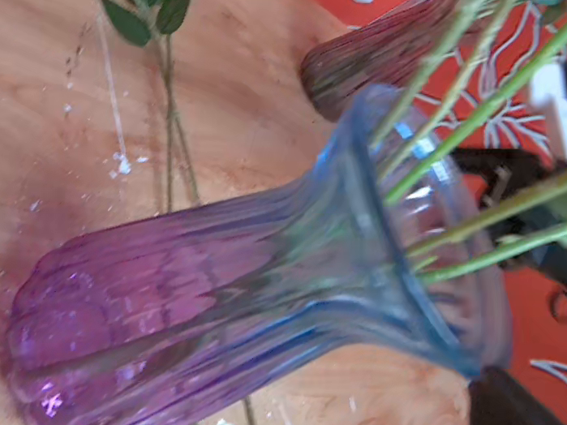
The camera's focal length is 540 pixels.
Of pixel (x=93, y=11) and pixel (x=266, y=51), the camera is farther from pixel (x=266, y=51).
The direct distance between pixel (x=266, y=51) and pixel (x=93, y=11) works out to 0.271 metres.
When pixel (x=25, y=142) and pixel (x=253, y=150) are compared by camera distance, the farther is pixel (x=253, y=150).
